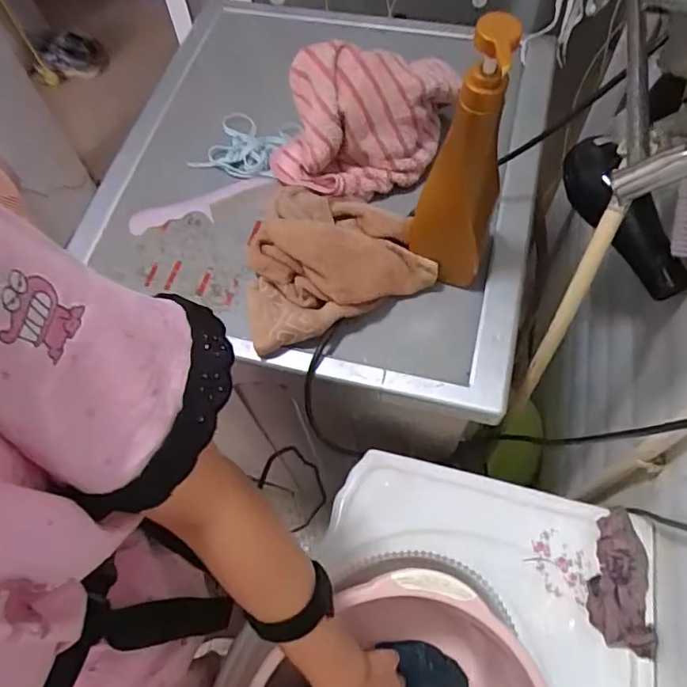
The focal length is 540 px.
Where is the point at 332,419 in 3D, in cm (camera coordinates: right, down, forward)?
(-1.4, 9.8, 69.6)

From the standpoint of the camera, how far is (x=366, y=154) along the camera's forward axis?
66.6 centimetres

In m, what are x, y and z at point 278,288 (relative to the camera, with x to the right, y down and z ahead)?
(-0.076, -0.065, 0.634)

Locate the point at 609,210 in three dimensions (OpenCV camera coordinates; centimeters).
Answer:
(25.8, -12.8, 52.3)

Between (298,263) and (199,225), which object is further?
(199,225)

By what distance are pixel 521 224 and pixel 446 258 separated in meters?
0.102

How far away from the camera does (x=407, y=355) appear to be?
1.939ft

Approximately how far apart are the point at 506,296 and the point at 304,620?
1.350ft

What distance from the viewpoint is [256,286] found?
645mm

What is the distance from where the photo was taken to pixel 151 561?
466mm

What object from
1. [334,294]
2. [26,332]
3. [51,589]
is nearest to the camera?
[26,332]

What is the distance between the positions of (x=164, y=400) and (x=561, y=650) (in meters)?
0.548

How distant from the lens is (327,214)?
635 mm

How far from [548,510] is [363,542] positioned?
0.735 ft

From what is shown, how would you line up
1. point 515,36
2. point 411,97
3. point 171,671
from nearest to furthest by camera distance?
point 515,36
point 171,671
point 411,97

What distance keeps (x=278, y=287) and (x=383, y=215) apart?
146 mm

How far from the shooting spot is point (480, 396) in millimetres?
573

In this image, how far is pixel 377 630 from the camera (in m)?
0.652

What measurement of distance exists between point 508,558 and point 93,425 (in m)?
0.520

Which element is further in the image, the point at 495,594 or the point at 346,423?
the point at 346,423

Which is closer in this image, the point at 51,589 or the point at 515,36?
the point at 51,589

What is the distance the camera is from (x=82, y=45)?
2.359 m

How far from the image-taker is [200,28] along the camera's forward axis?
121.1 centimetres
